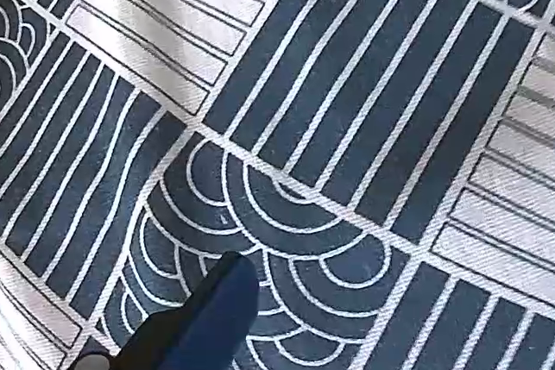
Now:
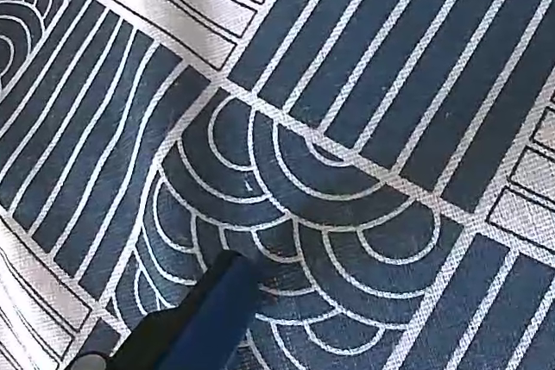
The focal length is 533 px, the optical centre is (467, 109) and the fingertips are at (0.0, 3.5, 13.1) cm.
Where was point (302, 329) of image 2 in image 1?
[273, 344]
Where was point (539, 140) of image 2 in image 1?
[474, 181]
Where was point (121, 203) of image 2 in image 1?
[107, 233]
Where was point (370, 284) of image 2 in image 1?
[331, 305]
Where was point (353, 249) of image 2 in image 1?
[316, 275]
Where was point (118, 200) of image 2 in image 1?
[105, 230]
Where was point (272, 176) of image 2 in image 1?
[243, 211]
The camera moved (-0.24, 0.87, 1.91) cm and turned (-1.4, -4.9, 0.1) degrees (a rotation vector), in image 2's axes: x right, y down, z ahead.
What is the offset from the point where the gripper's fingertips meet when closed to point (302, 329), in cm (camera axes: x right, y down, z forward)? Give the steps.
Same point in image 1: (273, 344)
Lens distortion: too large to triangulate
Estimated depth ≈ 11.1 cm
Right of the camera ≈ -3.8 cm
Down from the camera ≈ 5.1 cm
Offset = (right, down, depth) - fingertips = (-3.8, 5.1, 11.1) - (0.0, 3.5, 13.1) = (-3.8, 1.6, -2.0) cm
Between the fingers? maybe
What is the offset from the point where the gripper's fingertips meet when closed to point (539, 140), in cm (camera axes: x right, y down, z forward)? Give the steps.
Same point in image 1: (474, 181)
Lens distortion: small
Without the rotation = (474, 181) rotated by (1.4, 4.9, -0.1) degrees = (520, 168)
Shift in y = 168 - 140 = 28 px
Pixels from centre = 168 - 109 = 59 px
Depth = (focal length × move down - pixels from centre × move ahead) / shift = (533 × 0.87 - 59 × 1.91) / 28 = (463.71 - 112.69) / 28 = 351.02 / 28 = 12.5 cm
Right of the camera = (x - centre x) × depth / focal length = (539 - 467) × 12.5 / 533 = 1.7 cm
Down from the camera = (y - centre y) × depth / focal length = (140 - 109) × 12.5 / 533 = 0.7 cm
Offset = (right, down, depth) - fingertips = (1.7, 0.7, 12.5) - (0.0, 3.5, 13.1) = (1.7, -2.8, -0.6) cm
Between the fingers? no
